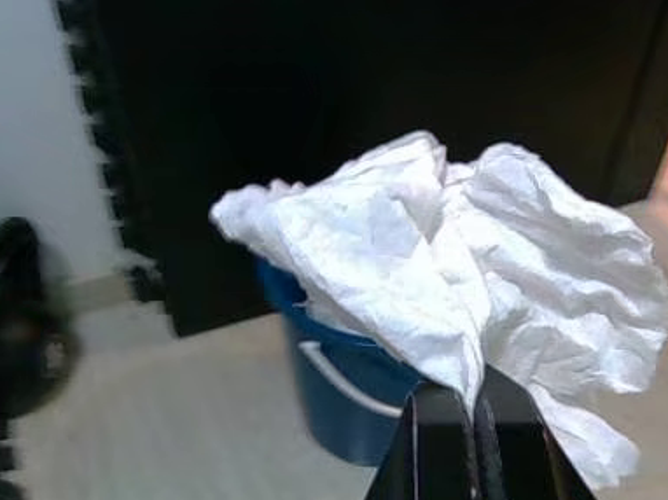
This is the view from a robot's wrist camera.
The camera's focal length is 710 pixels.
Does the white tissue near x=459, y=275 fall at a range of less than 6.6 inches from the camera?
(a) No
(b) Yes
(b) Yes
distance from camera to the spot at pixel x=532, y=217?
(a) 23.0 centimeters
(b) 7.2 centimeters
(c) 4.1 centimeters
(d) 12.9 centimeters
(d) 12.9 centimeters
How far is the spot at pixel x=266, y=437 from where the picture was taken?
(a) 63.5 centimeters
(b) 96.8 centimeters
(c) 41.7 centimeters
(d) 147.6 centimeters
(b) 96.8 centimeters
